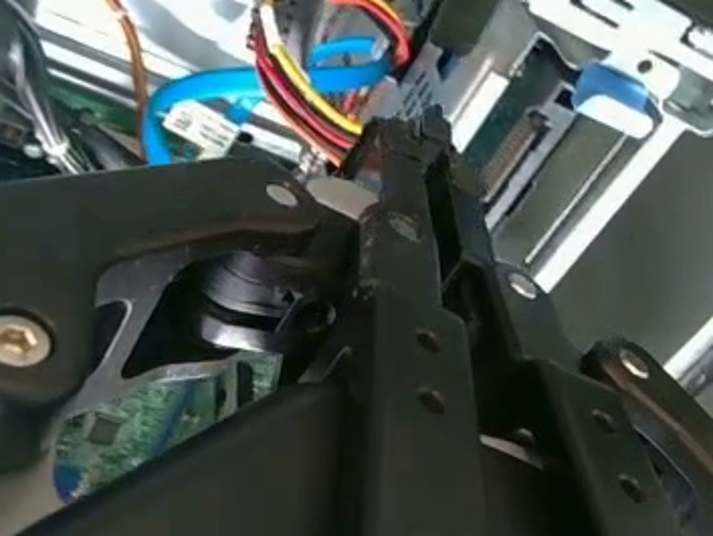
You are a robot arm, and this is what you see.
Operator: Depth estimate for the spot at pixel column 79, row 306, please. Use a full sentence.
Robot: In this image, the depth of the spot at pixel column 79, row 306 is roughly 3.0 in.
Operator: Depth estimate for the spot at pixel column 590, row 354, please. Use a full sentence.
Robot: In this image, the depth of the spot at pixel column 590, row 354 is roughly 4.6 in.
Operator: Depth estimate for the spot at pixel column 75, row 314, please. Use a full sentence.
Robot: In this image, the depth of the spot at pixel column 75, row 314 is roughly 3.0 in.
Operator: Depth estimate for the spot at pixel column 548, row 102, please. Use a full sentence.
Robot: In this image, the depth of the spot at pixel column 548, row 102 is roughly 6.7 in.
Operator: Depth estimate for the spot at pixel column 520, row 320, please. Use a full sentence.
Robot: In this image, the depth of the spot at pixel column 520, row 320 is roughly 4.6 in.
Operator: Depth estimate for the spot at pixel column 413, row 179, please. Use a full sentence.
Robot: In this image, the depth of the spot at pixel column 413, row 179 is roughly 5.5 in.
